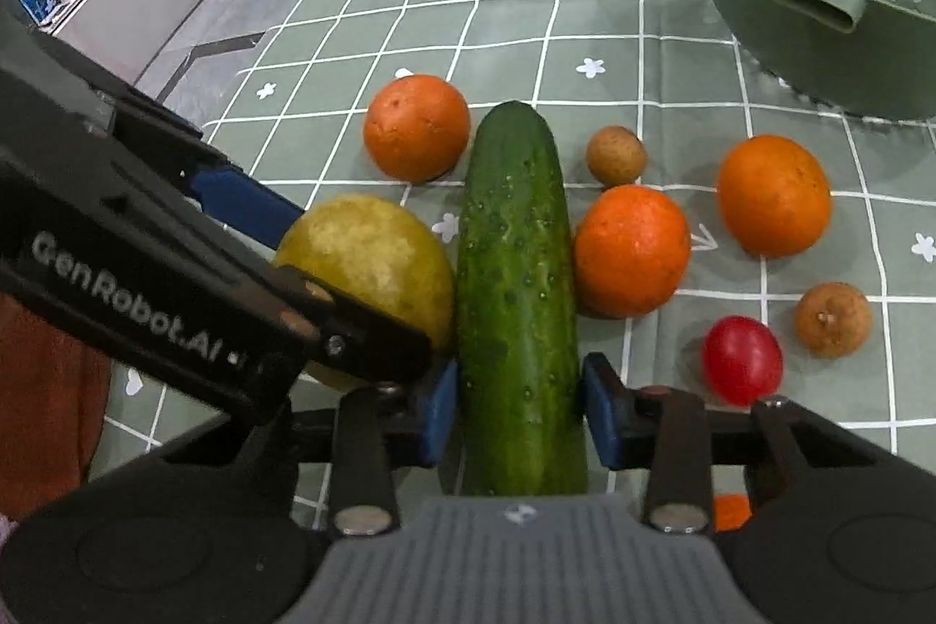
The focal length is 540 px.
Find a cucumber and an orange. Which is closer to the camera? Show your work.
Cucumber: pixel (524, 435), depth ≈ 12.1 cm
Orange: pixel (632, 243), depth ≈ 15.8 cm
Comparison: 12.1 < 15.8
Closer to the camera: cucumber
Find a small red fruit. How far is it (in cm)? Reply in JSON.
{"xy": [739, 350], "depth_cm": 15.0}
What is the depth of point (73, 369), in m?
0.20
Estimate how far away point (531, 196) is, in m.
0.16
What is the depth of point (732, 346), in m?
0.15
